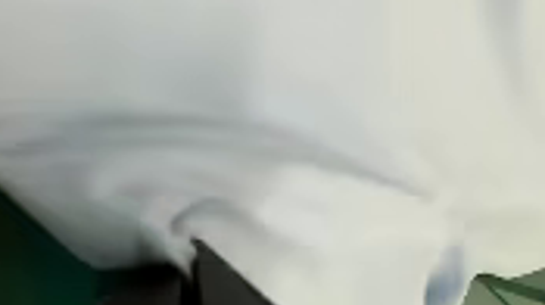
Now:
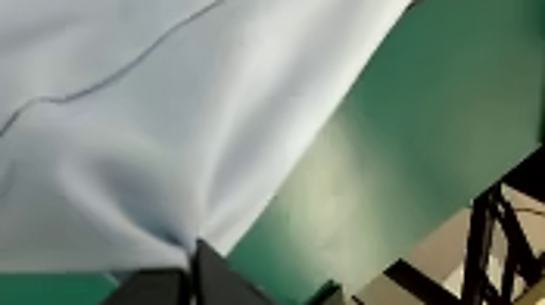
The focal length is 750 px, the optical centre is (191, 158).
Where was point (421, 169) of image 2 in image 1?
out of view
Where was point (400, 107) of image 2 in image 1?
out of view
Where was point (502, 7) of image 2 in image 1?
out of view
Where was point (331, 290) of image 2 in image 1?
out of view
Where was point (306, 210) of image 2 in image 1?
out of view
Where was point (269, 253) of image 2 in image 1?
out of view
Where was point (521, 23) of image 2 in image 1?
out of view
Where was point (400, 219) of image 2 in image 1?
out of view
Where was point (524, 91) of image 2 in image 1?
out of view
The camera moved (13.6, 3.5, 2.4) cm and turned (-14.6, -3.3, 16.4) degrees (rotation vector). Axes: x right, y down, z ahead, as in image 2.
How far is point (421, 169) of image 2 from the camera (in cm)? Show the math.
Match in image 1: out of view, so can't triangulate
Estimated depth ≈ 47.8 cm
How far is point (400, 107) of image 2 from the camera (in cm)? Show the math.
Match in image 1: out of view, so can't triangulate
Estimated depth ≈ 44.1 cm
